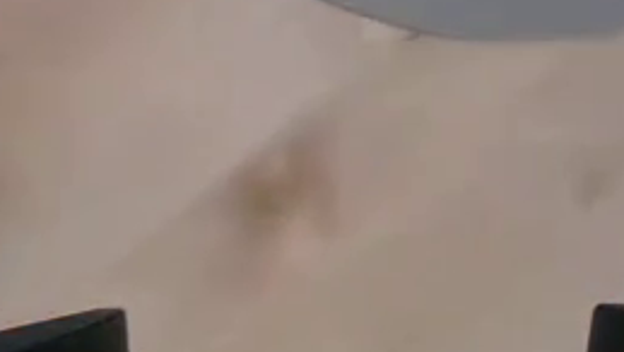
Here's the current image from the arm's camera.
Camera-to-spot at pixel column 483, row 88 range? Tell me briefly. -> Roughly 11.9 in.
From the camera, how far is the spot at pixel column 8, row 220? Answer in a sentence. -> The camera is 12.7 in from the spot at pixel column 8, row 220.
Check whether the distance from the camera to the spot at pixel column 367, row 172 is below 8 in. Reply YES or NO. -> NO
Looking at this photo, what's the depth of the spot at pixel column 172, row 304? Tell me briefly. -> Depth: 12.6 in.
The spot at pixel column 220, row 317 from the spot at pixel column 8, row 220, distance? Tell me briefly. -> Roughly 3.9 in.
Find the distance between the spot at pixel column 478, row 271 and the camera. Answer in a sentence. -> That's 12.1 in.
